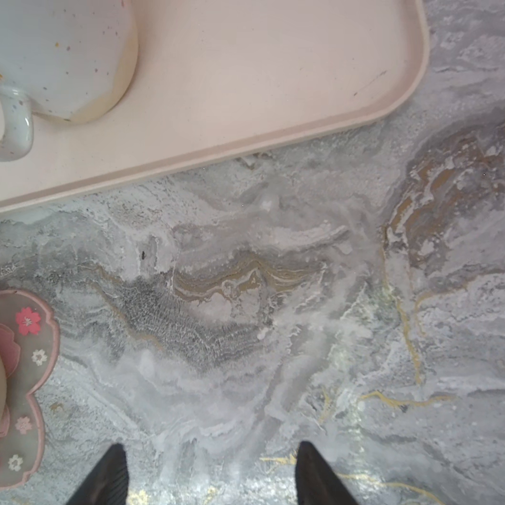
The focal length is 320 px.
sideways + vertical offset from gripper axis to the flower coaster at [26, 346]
left: 11.6 centimetres and down: 4.4 centimetres
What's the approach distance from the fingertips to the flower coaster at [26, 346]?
10.8 centimetres
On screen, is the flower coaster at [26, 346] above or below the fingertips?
above
